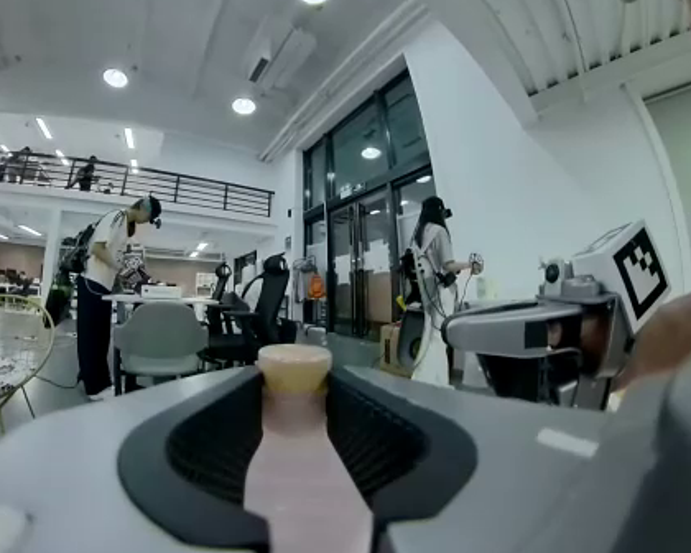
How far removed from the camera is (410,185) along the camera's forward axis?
387.1 centimetres

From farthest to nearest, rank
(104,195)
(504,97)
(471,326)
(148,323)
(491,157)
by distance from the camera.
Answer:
(104,195)
(491,157)
(504,97)
(148,323)
(471,326)

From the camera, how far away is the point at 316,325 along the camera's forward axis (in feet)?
18.345

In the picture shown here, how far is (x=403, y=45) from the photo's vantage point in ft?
10.306

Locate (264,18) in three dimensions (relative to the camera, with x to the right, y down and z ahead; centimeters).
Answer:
(-117.6, -436.7, 275.7)

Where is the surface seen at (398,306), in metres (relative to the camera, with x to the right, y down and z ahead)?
(0.838, 0.479, 3.936)

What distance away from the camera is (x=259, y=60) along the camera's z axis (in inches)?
125.16

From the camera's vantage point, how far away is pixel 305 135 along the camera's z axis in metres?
5.363

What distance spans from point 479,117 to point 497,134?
32.8cm

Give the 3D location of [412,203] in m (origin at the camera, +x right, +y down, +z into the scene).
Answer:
(1.084, -1.144, 3.863)

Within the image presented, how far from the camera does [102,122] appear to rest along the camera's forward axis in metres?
3.588

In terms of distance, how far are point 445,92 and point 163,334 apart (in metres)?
3.930

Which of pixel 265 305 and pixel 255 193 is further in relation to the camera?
pixel 255 193

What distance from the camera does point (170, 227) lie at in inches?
189.16

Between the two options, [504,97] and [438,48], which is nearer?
[504,97]

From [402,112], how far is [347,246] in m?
2.690

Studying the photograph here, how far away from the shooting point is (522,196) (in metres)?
2.268

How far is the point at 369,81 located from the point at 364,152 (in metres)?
1.362

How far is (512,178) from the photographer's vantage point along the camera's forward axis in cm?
232.5

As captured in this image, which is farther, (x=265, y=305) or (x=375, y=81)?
(x=375, y=81)

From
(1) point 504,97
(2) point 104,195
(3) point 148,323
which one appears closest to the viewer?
(3) point 148,323

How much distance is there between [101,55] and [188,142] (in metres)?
3.021

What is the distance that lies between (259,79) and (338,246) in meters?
3.997
